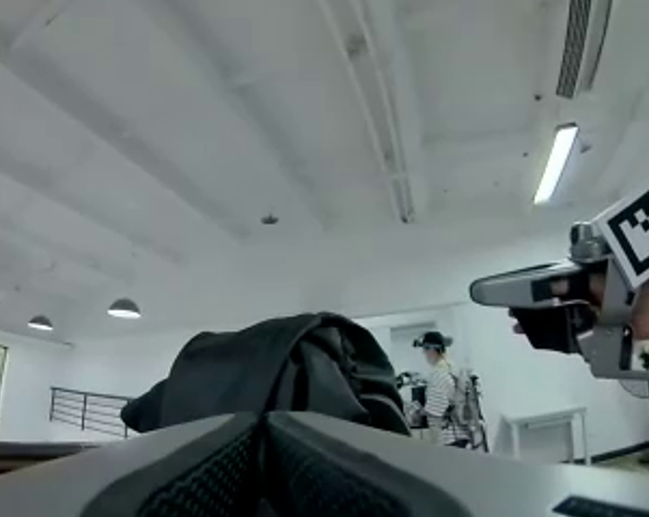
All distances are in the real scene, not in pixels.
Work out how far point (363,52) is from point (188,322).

A string stretched from point (363,52) to point (188,322) would measure 4.80 m.

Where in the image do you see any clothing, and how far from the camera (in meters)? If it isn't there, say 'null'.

(274,360), 0.28 m

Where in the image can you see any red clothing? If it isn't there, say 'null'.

null

